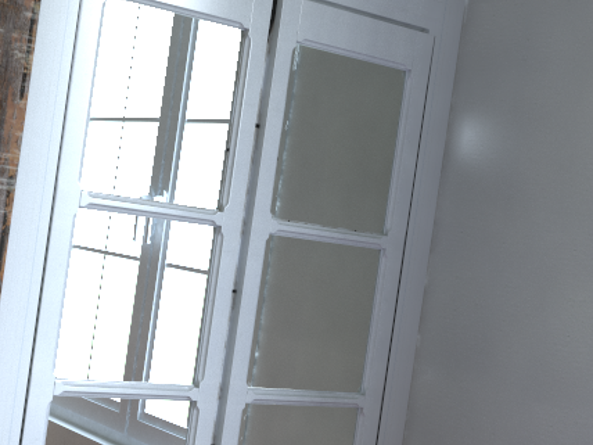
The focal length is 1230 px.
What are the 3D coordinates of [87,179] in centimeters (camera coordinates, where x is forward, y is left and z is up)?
(276, 47, 10)

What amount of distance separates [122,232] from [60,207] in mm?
183

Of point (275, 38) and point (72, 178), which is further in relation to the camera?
point (275, 38)

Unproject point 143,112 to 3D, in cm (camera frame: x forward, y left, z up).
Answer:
(284, 36, 25)

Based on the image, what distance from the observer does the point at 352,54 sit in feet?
10.6

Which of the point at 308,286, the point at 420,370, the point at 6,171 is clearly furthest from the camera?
the point at 420,370

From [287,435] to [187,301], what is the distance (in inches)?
19.3

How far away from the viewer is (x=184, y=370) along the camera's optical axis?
2970 mm

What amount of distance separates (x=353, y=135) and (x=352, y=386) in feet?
2.20

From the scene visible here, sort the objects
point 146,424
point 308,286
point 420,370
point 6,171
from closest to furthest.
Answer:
1. point 6,171
2. point 146,424
3. point 308,286
4. point 420,370

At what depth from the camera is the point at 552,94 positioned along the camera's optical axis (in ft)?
10.4

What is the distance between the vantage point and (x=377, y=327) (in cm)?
334

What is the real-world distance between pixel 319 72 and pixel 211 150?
1.27 ft

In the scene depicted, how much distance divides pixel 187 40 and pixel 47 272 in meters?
0.65

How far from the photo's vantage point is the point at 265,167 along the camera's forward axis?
120 inches

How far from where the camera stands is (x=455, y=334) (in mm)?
3339

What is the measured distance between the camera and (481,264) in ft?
10.8

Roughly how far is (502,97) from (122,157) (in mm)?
1077

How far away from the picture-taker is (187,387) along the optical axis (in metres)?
2.97

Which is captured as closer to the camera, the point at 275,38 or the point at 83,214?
the point at 83,214

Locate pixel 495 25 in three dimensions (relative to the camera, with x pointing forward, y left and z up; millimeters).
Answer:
(3358, -526, 525)

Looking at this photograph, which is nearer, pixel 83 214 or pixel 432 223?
pixel 83 214

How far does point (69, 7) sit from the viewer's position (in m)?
2.68
